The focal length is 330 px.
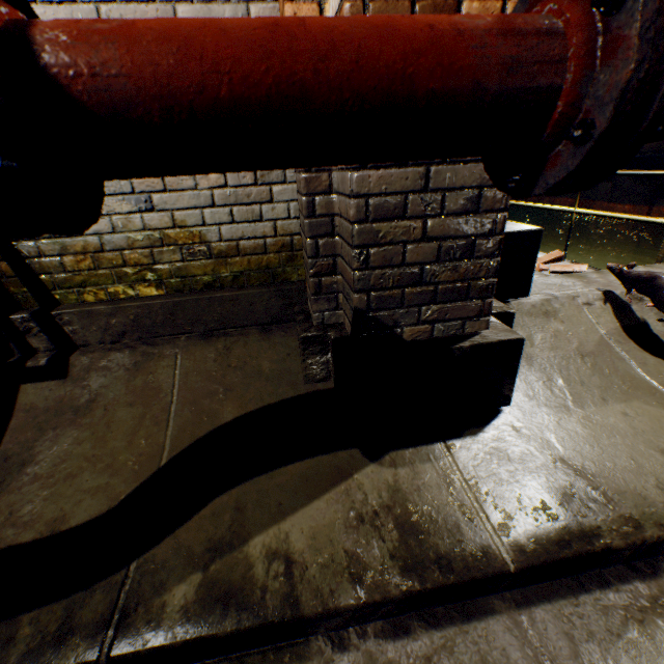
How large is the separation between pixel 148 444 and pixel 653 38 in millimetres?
1940

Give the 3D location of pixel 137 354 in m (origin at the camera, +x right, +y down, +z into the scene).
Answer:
(-1.08, 0.12, 1.85)

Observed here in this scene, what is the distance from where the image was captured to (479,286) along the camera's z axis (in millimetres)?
1488

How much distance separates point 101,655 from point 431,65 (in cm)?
161

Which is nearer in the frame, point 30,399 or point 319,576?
point 319,576

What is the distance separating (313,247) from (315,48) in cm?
109

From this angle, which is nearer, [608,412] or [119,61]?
[119,61]

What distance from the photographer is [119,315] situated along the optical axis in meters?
1.88

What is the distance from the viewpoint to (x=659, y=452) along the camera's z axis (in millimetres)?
1433

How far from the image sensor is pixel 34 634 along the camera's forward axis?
99 centimetres

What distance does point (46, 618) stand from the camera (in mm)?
1021

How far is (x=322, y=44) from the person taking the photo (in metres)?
0.49

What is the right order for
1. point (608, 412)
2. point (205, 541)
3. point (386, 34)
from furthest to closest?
point (608, 412), point (205, 541), point (386, 34)

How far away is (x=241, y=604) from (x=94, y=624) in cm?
44

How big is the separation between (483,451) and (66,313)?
2.25m

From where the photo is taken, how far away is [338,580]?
1.07 metres

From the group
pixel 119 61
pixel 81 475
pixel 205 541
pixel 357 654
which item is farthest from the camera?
pixel 81 475

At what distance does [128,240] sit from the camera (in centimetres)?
181

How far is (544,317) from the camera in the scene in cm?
208

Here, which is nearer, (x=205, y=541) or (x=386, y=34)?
(x=386, y=34)

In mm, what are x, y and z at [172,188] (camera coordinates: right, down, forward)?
(-834, -753, 1739)

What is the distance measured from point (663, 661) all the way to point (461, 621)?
1.80 ft

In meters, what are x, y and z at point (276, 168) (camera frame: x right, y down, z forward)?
(-0.10, -0.31, 0.62)
